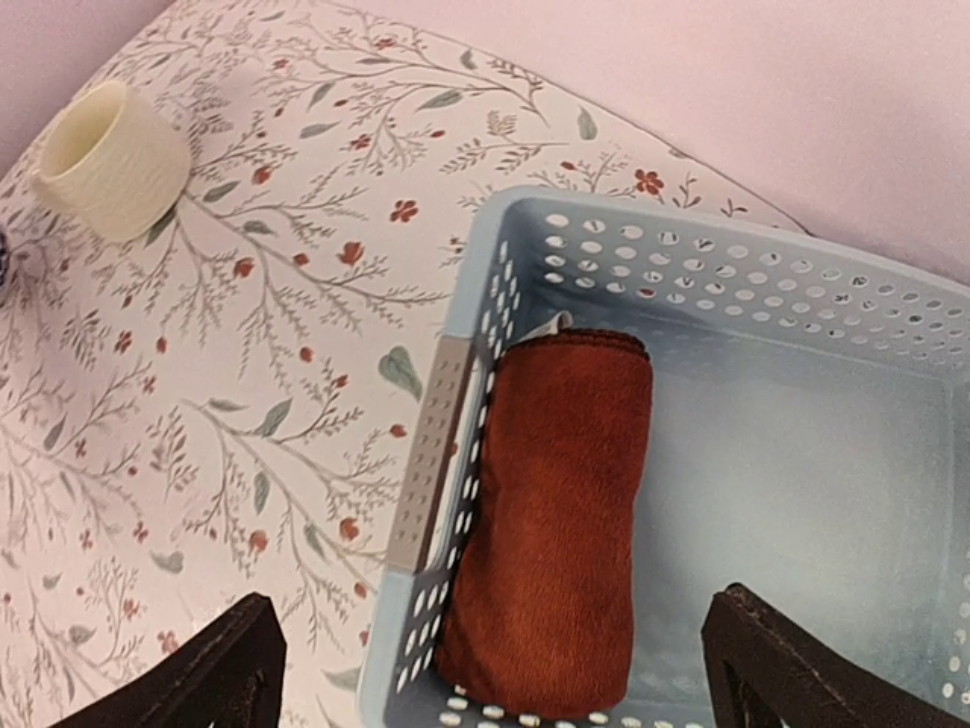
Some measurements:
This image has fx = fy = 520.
> Tell me whether the jaws would still fall short of the dark rust-brown terry towel at 553,517 once pushed 1 in along their axis. (yes/no)
Yes
> What's the horizontal offset of the dark rust-brown terry towel at 553,517 from the tool tip in this view, in inches?
0.9 to the right
